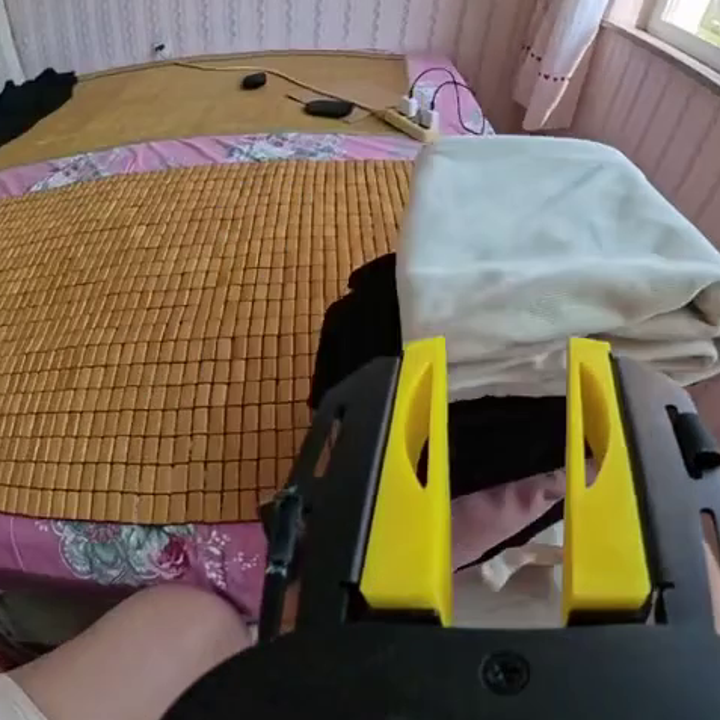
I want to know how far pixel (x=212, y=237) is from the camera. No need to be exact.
about 88cm

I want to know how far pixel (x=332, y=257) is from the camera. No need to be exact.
about 83cm

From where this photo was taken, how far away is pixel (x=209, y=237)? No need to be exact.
about 88cm

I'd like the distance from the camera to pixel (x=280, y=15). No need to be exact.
about 163cm

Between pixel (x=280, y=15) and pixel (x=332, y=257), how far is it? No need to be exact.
about 163cm

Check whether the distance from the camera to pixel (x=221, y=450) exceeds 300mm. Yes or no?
yes

